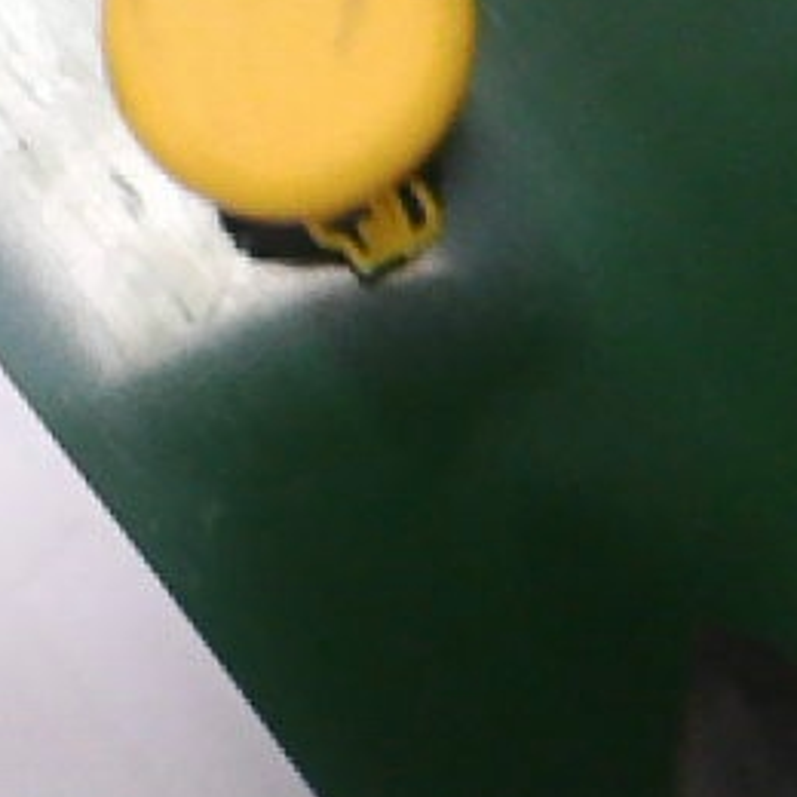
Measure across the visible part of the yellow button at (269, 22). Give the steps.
Real size ≈ 3.9 cm
Endpoints: (105, 22), (473, 22)
Size in pixels = 473 - 105 = 368 px
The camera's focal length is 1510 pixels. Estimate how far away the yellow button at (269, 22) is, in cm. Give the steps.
Distance from the camera = focal length · real size / size in pixels = 1510 · 3.9 / 368 = 16.0 cm
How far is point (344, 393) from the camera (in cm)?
22.3
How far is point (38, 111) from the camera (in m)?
0.23
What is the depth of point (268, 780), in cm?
29.6
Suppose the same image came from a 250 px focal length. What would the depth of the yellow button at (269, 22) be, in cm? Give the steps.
Distance from the camera = focal length · real size / size in pixels = 250 · 3.9 / 368 = 2.6 cm
